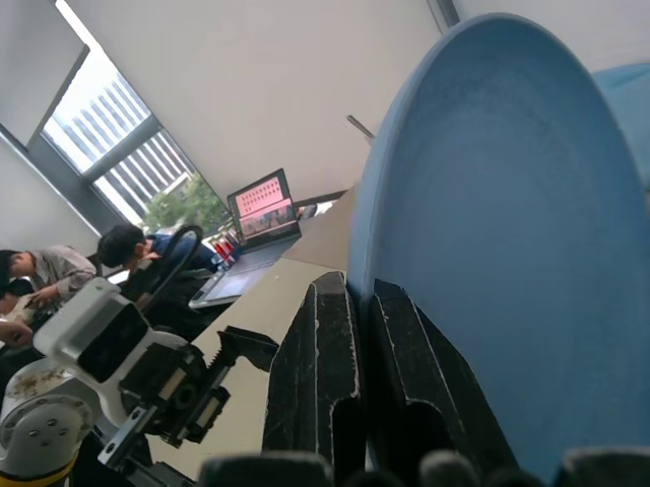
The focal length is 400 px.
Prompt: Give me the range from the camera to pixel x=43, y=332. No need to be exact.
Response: ~22 cm.

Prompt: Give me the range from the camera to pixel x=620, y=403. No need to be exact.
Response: ~16 cm.

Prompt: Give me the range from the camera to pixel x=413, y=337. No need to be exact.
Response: ~7 cm.

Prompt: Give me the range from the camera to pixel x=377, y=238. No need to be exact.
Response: ~8 cm.

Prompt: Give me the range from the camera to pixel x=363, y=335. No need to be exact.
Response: ~8 cm.

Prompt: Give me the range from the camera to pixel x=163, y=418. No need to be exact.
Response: ~23 cm.

